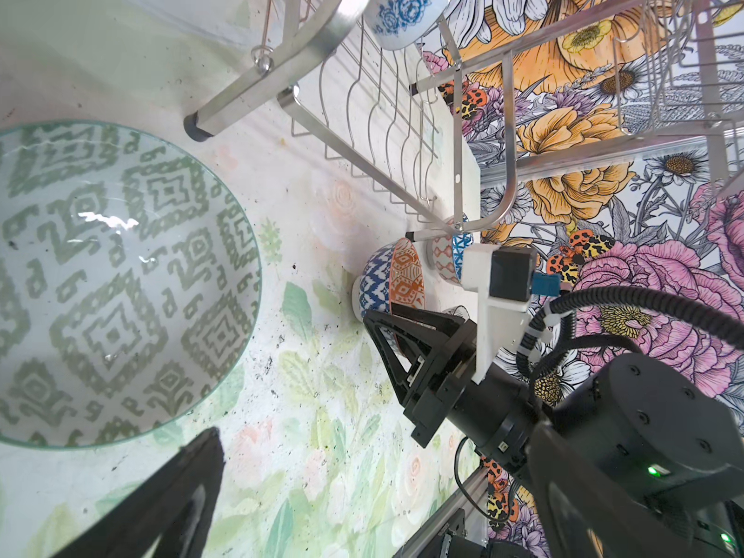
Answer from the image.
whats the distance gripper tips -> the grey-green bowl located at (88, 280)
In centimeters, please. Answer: 15.9
